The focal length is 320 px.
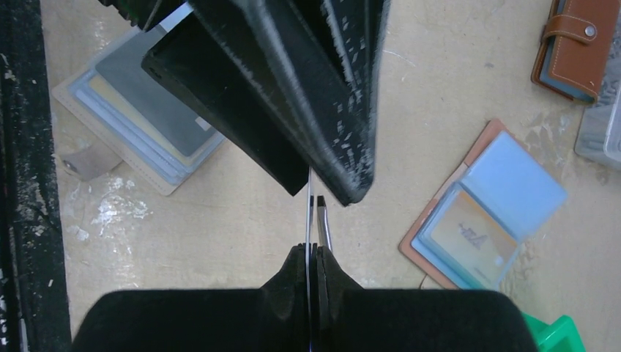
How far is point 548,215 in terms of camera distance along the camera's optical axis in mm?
304

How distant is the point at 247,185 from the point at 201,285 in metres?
0.086

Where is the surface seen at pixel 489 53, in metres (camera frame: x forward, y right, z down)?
(0.306, 0.168, -0.123)

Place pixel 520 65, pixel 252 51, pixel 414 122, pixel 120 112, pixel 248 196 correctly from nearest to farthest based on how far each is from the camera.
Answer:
1. pixel 252 51
2. pixel 120 112
3. pixel 248 196
4. pixel 414 122
5. pixel 520 65

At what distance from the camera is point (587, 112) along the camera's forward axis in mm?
331

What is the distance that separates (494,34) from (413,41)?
90mm

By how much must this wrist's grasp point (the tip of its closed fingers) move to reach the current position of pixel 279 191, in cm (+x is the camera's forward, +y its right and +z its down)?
(11.3, -2.8, -1.7)

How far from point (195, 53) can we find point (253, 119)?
31 mm

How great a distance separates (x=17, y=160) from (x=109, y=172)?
6.8 centimetres

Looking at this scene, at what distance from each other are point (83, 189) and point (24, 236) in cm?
5.9

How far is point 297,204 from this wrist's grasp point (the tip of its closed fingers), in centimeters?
11.8

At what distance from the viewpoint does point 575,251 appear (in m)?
0.341

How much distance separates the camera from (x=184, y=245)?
0.245 metres

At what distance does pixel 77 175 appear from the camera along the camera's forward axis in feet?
0.739

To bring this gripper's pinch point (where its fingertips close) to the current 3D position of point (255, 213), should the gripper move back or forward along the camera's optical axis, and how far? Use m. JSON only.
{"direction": "forward", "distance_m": 0.109}

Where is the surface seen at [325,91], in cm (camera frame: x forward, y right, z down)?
(9.0, 0.3, -2.5)

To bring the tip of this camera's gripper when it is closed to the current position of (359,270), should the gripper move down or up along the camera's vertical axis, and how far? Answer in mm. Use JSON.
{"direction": "down", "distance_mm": 53}

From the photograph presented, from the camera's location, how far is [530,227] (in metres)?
0.304

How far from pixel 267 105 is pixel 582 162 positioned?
0.391 meters

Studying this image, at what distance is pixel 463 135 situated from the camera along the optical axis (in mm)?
301

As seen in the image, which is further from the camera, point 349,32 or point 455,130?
point 455,130

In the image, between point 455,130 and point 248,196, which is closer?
point 248,196

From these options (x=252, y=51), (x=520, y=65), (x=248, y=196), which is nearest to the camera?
(x=252, y=51)

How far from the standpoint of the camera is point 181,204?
0.244m

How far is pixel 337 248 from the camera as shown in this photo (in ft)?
0.902

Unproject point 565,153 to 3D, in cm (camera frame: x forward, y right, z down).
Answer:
(33.3, 26.4, -2.8)
